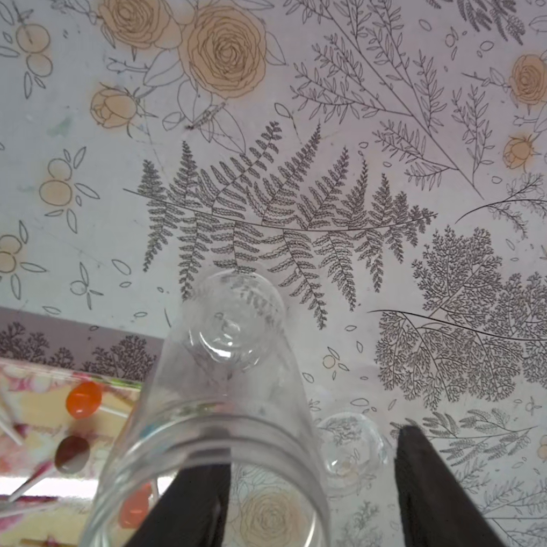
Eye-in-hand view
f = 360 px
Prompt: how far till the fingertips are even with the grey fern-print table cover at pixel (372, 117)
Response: 5.5 in

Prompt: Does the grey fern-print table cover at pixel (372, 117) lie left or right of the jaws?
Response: Right

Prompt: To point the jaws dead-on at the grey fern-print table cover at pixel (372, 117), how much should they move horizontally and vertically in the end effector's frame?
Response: Right 1.2 in and up 2.3 in

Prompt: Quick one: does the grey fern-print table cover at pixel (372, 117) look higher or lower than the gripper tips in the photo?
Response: Higher

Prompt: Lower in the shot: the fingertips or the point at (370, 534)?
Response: The point at (370, 534)

